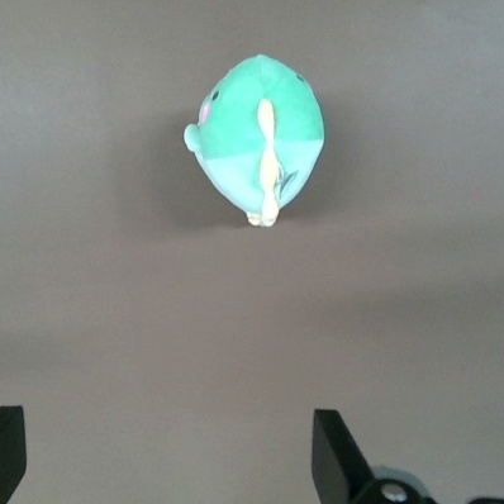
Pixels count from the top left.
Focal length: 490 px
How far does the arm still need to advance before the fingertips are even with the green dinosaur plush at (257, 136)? roughly 22.5 centimetres
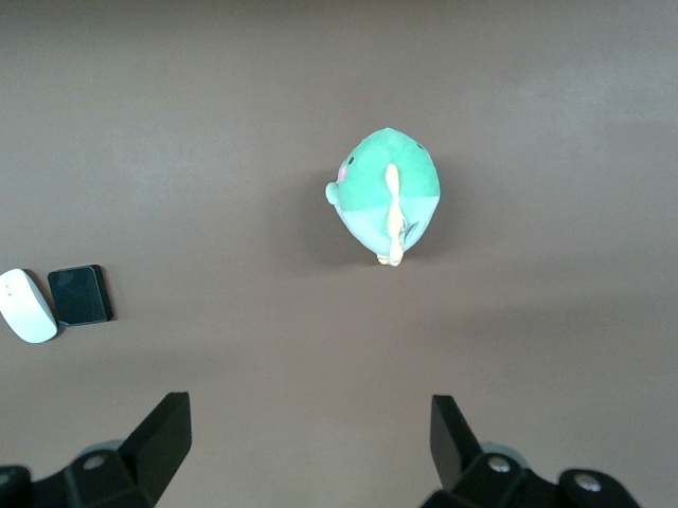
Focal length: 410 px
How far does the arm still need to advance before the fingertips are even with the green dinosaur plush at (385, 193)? roughly 23.3 centimetres
